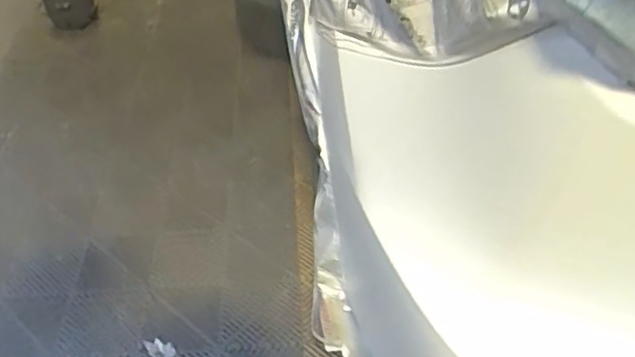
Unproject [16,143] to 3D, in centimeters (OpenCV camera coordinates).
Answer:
(-107.0, -12.4, 210.0)

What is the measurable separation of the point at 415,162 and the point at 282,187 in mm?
1144

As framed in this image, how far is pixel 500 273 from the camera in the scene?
644mm

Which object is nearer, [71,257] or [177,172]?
[71,257]

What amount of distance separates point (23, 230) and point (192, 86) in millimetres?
947

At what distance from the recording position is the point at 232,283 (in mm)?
1546

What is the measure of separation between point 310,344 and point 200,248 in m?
0.443

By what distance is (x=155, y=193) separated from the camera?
1.930 meters

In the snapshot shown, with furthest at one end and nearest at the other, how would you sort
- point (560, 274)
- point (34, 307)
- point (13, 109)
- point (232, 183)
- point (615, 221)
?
point (13, 109)
point (232, 183)
point (34, 307)
point (560, 274)
point (615, 221)

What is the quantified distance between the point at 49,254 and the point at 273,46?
1087mm

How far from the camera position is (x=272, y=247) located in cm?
164.8

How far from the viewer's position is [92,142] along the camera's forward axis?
2194mm

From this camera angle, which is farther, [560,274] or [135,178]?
[135,178]

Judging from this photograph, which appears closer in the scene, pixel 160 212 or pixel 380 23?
pixel 380 23

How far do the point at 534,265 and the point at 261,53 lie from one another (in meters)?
1.819

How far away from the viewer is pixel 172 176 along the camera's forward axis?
1969mm

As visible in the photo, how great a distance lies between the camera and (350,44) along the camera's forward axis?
65.9cm

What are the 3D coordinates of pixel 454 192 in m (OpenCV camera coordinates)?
(0.149, 0.015, 0.661)

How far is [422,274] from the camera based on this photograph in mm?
752

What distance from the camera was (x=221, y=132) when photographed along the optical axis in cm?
205.3

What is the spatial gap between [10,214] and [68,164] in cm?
35.0

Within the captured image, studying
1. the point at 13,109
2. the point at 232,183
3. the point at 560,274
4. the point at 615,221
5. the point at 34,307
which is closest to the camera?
the point at 615,221

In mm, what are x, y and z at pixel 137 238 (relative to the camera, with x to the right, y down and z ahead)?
(-538, 178, 1771)
